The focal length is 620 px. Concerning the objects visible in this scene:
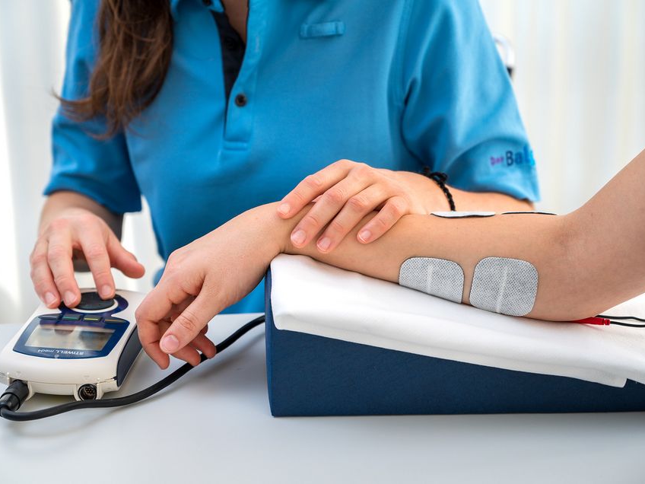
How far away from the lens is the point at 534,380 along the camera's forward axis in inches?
21.4

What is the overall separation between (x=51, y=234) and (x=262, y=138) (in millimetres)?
317

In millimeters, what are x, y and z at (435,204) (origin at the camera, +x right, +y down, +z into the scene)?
(139, -46, 771)

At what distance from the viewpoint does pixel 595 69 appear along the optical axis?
1.98 meters

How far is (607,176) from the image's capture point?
2.07 metres

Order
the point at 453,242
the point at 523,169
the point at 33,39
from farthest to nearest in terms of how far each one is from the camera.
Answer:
the point at 33,39, the point at 523,169, the point at 453,242

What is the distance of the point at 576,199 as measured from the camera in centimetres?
208

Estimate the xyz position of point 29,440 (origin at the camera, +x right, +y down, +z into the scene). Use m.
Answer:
(-0.24, 0.16, 0.51)

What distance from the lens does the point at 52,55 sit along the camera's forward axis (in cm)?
165

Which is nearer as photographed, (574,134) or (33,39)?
(33,39)

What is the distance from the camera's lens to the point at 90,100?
97cm

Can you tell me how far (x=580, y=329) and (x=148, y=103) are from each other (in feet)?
2.28

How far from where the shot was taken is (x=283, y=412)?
55cm

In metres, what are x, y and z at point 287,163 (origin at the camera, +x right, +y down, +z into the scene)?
(-0.05, -0.11, 0.91)

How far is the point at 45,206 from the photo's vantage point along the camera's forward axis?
996 mm

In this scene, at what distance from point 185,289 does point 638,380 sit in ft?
1.34

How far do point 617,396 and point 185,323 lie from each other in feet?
1.29

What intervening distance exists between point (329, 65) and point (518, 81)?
1269 millimetres

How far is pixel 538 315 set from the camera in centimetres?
57

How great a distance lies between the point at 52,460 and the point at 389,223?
36 cm

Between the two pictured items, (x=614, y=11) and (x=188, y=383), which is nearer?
(x=188, y=383)

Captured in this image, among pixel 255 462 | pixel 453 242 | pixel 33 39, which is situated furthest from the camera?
pixel 33 39

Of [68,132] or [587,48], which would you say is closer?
[68,132]
